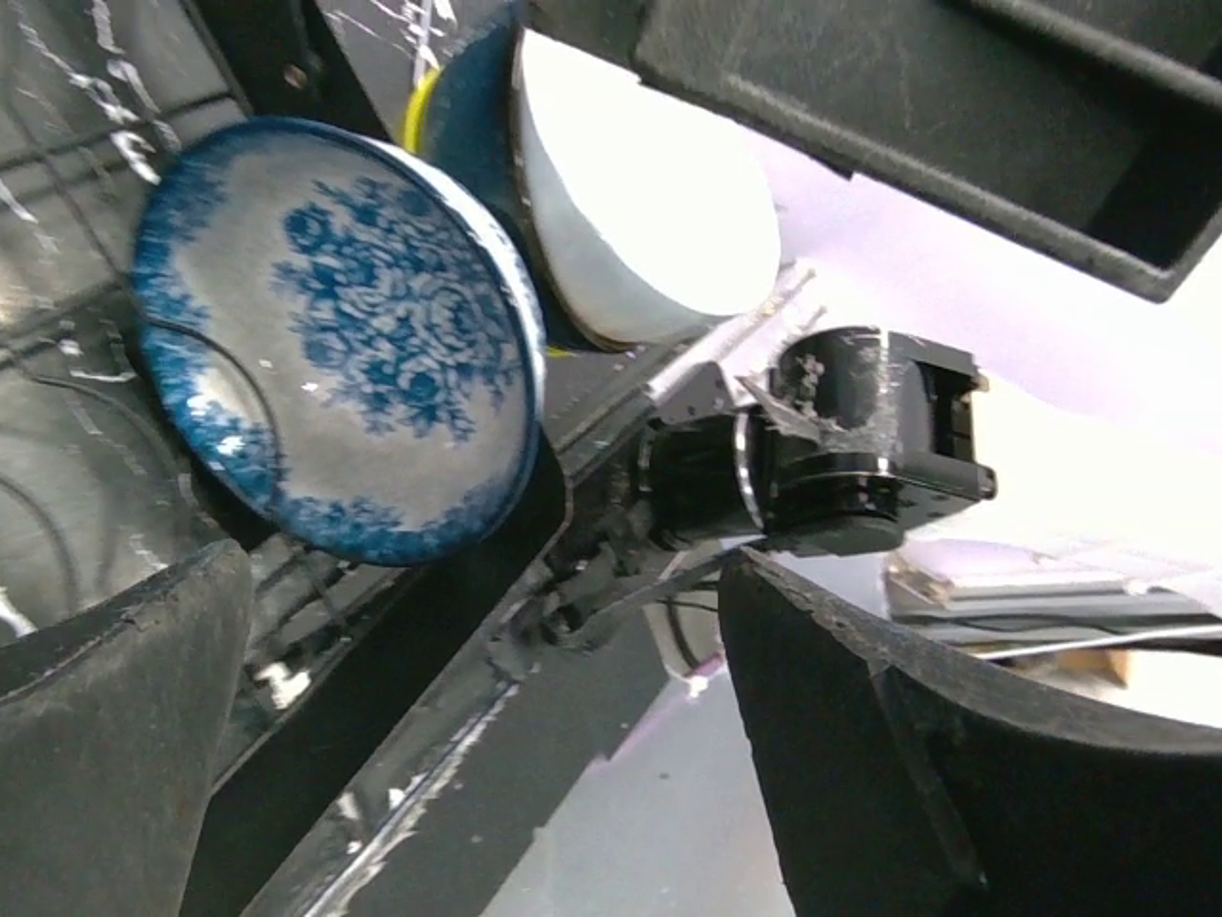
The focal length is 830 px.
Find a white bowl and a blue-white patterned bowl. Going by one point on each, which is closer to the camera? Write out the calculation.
White bowl: pixel (644, 176), depth ≈ 25.1 cm
Blue-white patterned bowl: pixel (323, 256), depth ≈ 22.3 cm
Depths: 22.3 < 25.1
Closer: blue-white patterned bowl
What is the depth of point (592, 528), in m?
0.374
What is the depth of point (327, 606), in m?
0.277
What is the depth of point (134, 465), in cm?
23.8
